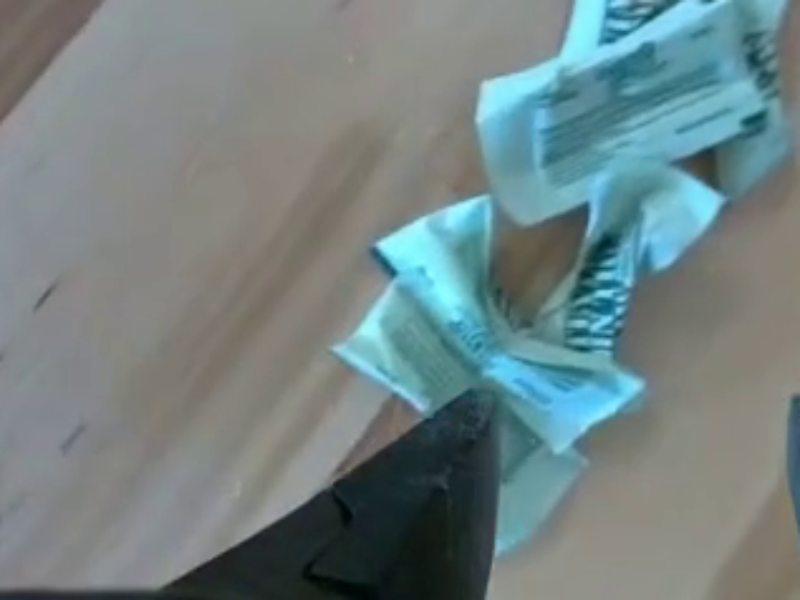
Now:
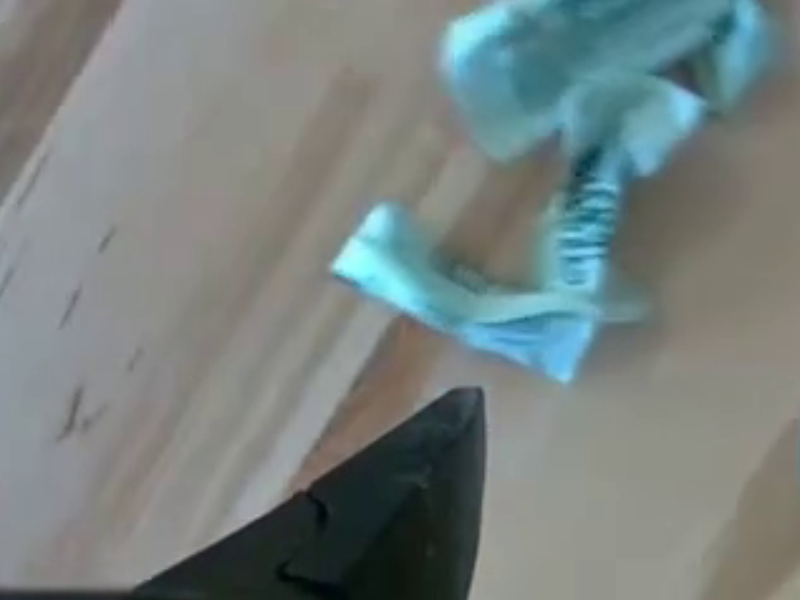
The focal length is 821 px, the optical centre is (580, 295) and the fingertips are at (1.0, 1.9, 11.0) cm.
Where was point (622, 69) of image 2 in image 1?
[649, 155]
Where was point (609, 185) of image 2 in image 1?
[622, 276]
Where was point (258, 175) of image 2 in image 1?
[246, 229]
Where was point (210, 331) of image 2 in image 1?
[170, 407]
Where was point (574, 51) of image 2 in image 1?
[607, 128]
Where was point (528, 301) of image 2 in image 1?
[551, 351]
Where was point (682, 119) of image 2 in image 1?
[700, 212]
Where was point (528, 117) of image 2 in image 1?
[555, 187]
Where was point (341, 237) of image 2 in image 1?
[336, 306]
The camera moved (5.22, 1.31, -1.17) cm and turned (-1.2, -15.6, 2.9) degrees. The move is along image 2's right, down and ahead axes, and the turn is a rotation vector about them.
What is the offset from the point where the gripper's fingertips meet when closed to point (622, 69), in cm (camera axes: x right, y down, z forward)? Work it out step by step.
In image 1: (649, 155)
Lens distortion: small
With the camera's turn undone = (649, 155) rotated by (1.2, 15.6, -2.9) degrees = (878, 118)
Parallax in x = 878 − 622 = 256 px
Pixels from centre = 878 − 580 = 298 px
Depth = (focal length × move right − pixels from centre × move ahead) / parallax = (821 × 5.22 − 298 × (-1.17)) / 256 = (4285.62 − (-348.66)) / 256 = 4634.28 / 256 = 18.1 cm
Right of the camera = (x − centre x) × depth / focal length = (622 − 580) × 18.1 / 821 = 0.9 cm
Down from the camera = (y − centre y) × depth / focal length = (69 − 295) × 18.1 / 821 = -5.0 cm
From the fingertips = (right, down, depth) − fingertips = (0.9, -5.0, 18.1) − (1.0, 1.9, 11.0) = (-0.1, -6.9, 7.1) cm
Is that point where the fingertips would close? no
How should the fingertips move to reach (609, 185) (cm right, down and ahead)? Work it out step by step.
In image 1: (622, 276)
Lens distortion: small
With the camera's turn undone = (622, 276) rotated by (1.2, 15.6, -2.9) degrees = (854, 249)
Parallax in x = 854 − 609 = 245 px
Pixels from centre = 854 − 580 = 274 px
Depth = (focal length × move right − pixels from centre × move ahead) / parallax = (821 × 5.22 − 274 × (-1.17)) / 245 = (4285.62 − (-320.58)) / 245 = 4606.2 / 245 = 18.8 cm
Right of the camera = (x − centre x) × depth / focal length = (609 − 580) × 18.8 / 821 = 0.7 cm
Down from the camera = (y − centre y) × depth / focal length = (185 − 295) × 18.8 / 821 = -2.5 cm
From the fingertips = (right, down, depth) − fingertips = (0.7, -2.5, 18.8) − (1.0, 1.9, 11.0) = (-0.3, -4.4, 7.8) cm
Is that point where the fingertips would close? no
